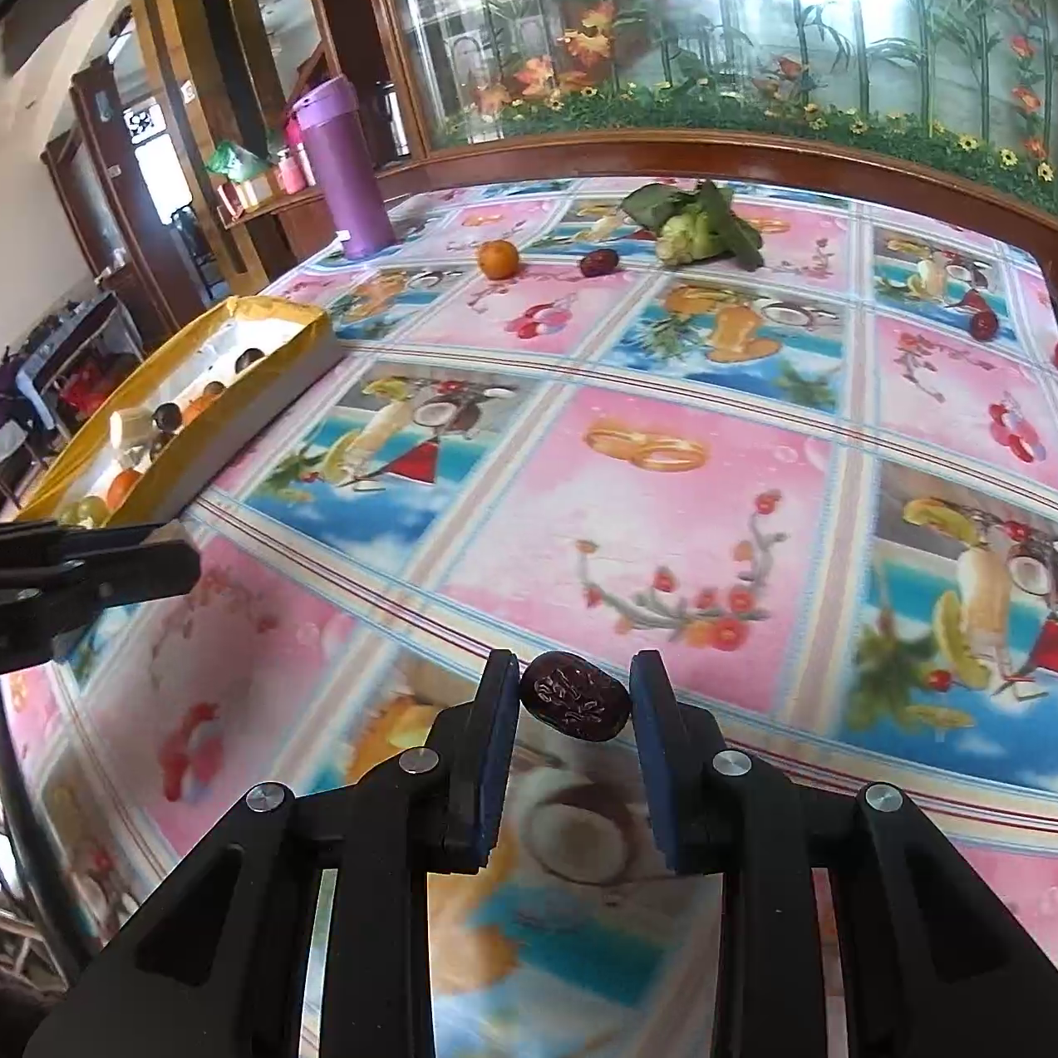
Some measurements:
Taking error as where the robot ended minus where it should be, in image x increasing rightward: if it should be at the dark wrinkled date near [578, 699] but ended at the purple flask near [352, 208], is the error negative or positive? negative
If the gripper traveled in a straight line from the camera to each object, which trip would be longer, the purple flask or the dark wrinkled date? the purple flask
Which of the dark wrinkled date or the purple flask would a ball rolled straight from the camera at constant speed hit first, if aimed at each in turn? the dark wrinkled date
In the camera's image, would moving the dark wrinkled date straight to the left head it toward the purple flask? yes
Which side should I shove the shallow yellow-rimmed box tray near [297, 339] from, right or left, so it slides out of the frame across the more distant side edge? left
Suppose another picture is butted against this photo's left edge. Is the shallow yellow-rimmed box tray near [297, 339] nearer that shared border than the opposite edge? yes
